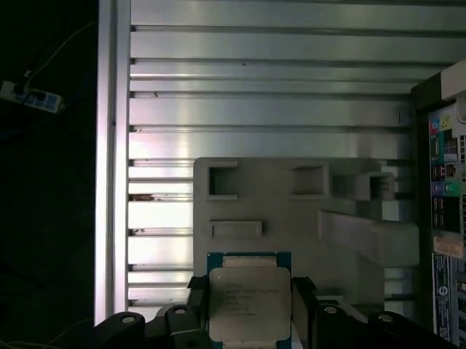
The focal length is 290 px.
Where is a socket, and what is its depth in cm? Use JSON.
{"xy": [52, 103], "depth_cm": 110.7}
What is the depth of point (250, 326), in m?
0.142
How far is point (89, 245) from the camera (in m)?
1.105
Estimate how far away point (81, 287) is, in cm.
109.9
